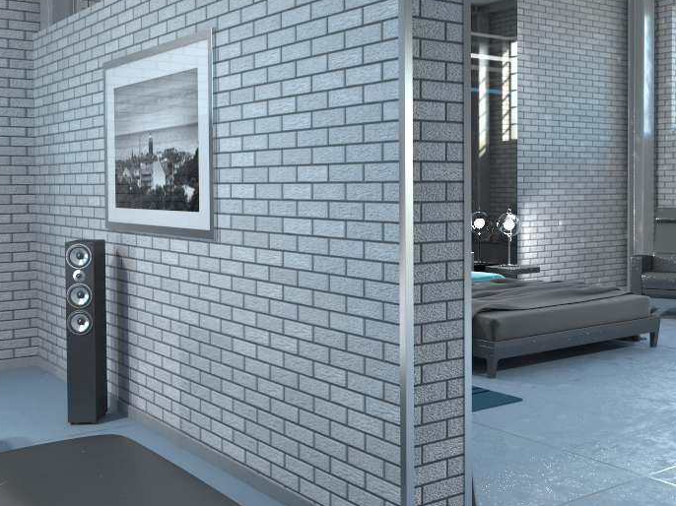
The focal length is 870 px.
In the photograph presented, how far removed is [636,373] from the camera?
618 cm

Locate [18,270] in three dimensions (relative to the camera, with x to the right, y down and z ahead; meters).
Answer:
(-2.38, 0.12, 6.71)

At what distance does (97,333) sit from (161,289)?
0.58 m

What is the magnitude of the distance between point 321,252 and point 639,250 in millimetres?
8048

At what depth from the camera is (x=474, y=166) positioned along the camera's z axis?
9.02 metres

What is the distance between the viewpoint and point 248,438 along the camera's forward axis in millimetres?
4066

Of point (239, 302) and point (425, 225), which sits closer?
point (425, 225)

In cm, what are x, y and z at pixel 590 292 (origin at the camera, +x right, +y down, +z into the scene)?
(209, 33, 715)

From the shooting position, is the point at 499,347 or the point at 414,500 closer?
the point at 414,500

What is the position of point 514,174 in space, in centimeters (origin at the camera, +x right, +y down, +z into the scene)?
(192, -85, 936)

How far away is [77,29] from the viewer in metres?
5.80

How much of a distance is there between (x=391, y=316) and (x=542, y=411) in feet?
7.98

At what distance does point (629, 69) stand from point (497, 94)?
2.35m

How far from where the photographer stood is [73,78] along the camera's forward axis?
19.4 feet

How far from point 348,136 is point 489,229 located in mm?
6115

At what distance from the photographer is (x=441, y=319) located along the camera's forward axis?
3145mm

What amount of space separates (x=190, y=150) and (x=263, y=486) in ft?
5.46

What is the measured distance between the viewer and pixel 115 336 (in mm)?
5435

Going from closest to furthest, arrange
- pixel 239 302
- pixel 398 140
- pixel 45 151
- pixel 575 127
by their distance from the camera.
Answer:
pixel 398 140
pixel 239 302
pixel 45 151
pixel 575 127

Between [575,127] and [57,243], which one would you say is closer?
[57,243]

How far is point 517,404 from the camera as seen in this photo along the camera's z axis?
17.7 feet

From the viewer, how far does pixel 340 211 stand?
3355 mm

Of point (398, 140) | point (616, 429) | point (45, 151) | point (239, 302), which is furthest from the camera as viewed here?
point (45, 151)
